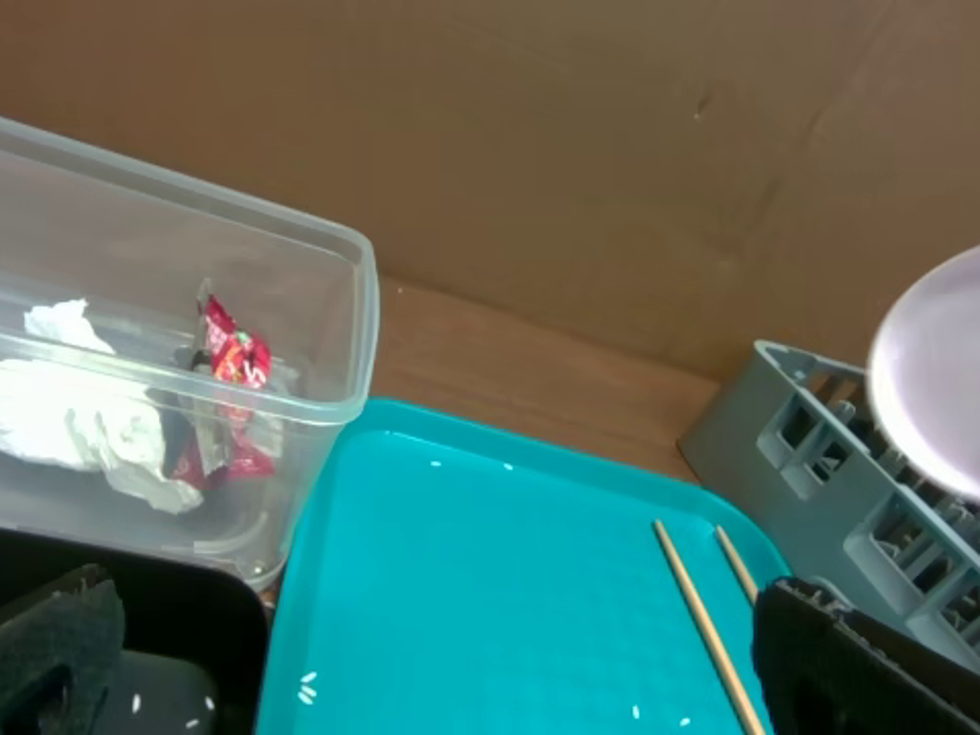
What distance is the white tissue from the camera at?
278 mm.
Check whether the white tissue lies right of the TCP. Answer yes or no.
No.
